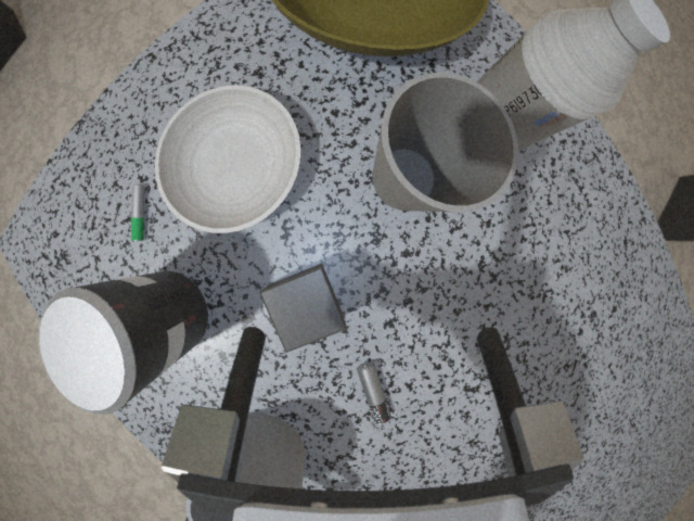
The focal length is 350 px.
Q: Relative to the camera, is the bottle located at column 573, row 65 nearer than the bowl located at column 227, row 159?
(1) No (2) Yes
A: 2
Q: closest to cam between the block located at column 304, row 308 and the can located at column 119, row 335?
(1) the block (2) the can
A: 2
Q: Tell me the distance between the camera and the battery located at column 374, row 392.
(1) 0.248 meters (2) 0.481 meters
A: 1
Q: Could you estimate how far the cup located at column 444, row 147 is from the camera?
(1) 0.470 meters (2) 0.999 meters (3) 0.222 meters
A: 3
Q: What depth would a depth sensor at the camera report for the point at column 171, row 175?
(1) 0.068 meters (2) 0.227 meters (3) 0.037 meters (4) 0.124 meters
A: 2
